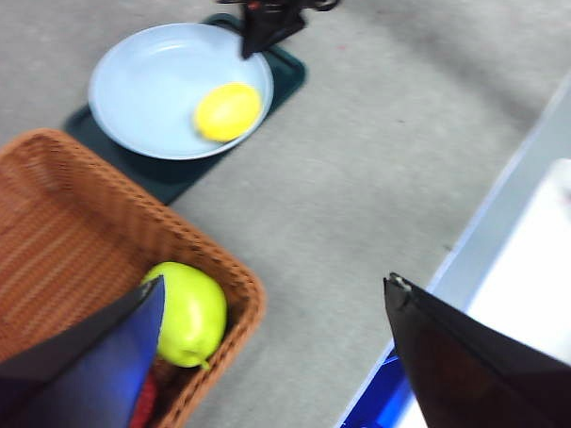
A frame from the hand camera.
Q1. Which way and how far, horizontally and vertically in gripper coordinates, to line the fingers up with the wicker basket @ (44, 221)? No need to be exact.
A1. 0.24 meters left; 0.10 meters down.

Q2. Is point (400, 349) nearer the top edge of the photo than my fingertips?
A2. No.

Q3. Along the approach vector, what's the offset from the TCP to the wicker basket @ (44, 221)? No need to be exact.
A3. 0.30 meters.

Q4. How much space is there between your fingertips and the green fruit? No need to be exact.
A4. 0.22 meters.

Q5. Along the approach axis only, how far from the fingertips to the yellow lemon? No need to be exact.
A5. 0.36 meters.

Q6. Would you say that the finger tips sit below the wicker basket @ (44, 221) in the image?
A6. Yes.

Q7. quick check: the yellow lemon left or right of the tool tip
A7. Left.

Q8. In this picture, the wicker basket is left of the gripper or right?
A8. Left.

